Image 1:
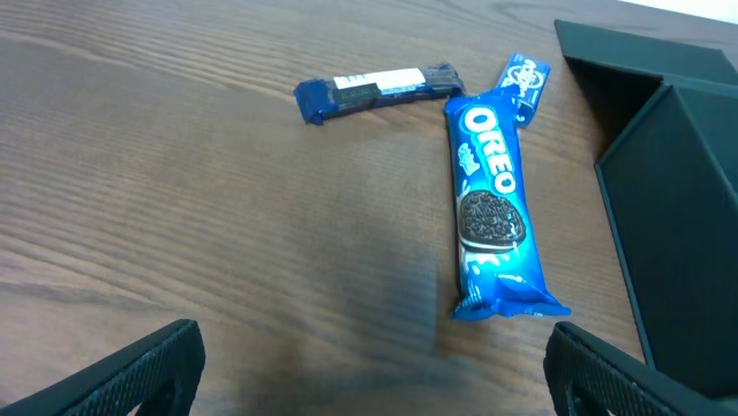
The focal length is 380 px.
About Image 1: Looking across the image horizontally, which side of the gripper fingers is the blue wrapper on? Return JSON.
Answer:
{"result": "right"}
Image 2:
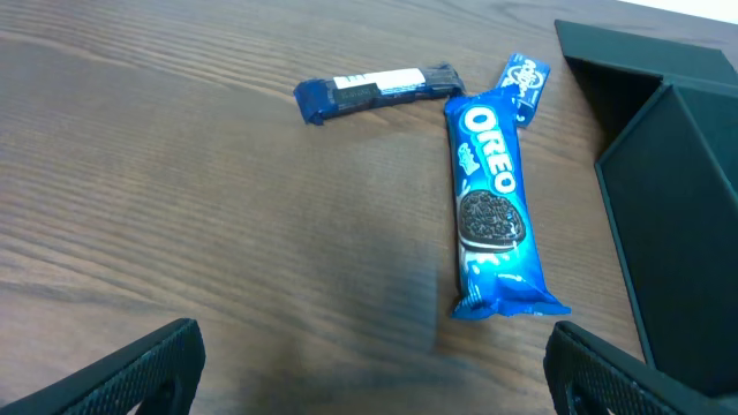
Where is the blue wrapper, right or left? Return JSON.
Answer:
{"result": "right"}
